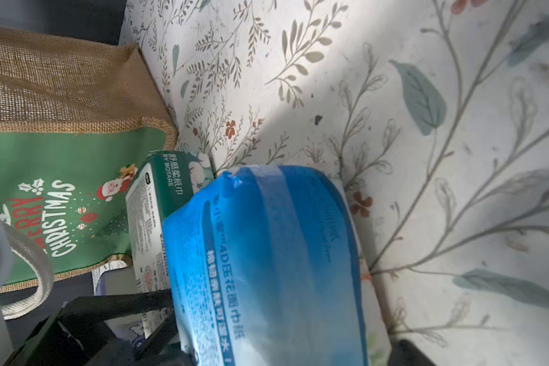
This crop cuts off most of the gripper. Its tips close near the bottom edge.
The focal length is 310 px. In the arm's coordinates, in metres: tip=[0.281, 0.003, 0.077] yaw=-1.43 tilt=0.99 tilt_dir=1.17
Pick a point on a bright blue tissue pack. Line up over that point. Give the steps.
Bright blue tissue pack: at (266, 269)
Spot straight below the gripper: (316, 335)
Error right in the picture ~ -0.011 m
Error up in the picture ~ 0.021 m
Picture right, in the arm's axes = (cos(yaw), sin(yaw)) = (cos(-1.43), sin(-1.43)) = (0.140, -0.990)
Picture up, in the arm's axes = (-sin(yaw), cos(yaw)) = (0.990, 0.140)
Move = error right * picture right + error up * picture up = -0.011 * (0.140, -0.990) + 0.021 * (0.990, 0.140) = (0.019, 0.014) m
Goal = tip + move = (0.281, 0.003) + (0.019, 0.014) = (0.300, 0.017) m
Length of the move = sqrt(0.019**2 + 0.014**2) = 0.024 m
Lined up before the move (within 0.02 m)? 0.024 >= 0.02, so no
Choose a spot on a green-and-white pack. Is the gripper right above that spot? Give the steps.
Green-and-white pack: at (161, 197)
Spot straight below the gripper: (316, 335)
Error right in the picture ~ -0.145 m
Error up in the picture ~ 0.038 m
Picture right, in the arm's axes = (cos(yaw), sin(yaw)) = (cos(-1.43), sin(-1.43)) = (0.140, -0.990)
Picture up, in the arm's axes = (-sin(yaw), cos(yaw)) = (0.990, 0.140)
Move = error right * picture right + error up * picture up = -0.145 * (0.140, -0.990) + 0.038 * (0.990, 0.140) = (0.017, 0.149) m
Goal = tip + move = (0.281, 0.003) + (0.017, 0.149) = (0.298, 0.152) m
Length of the move = sqrt(0.017**2 + 0.149**2) = 0.150 m
Lined up (within 0.02 m)? 0.150 >= 0.02, so no
